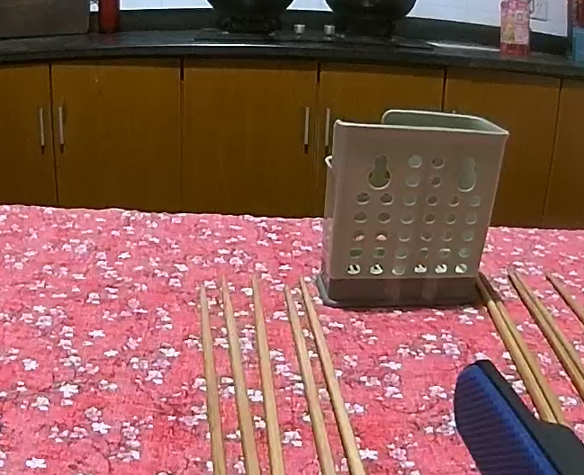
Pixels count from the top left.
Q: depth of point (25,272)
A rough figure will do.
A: In camera coordinates, point (25,272) has a depth of 45 centimetres.
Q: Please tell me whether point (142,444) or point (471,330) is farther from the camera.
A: Of the two, point (142,444) and point (471,330), the farther is point (471,330).
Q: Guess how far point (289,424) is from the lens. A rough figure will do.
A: The estimated depth of point (289,424) from the camera is 31 centimetres.
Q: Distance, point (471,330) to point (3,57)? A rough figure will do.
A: The distance separating point (471,330) and point (3,57) is roughly 150 centimetres.
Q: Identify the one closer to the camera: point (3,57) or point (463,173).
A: Looking at point (3,57) and point (463,173), what sits nearer the lens is point (463,173).
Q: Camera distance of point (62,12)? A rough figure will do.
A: The distance from the camera to point (62,12) comes out to 183 centimetres.
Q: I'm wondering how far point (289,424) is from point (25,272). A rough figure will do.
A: The distance of point (25,272) from point (289,424) is about 28 centimetres.
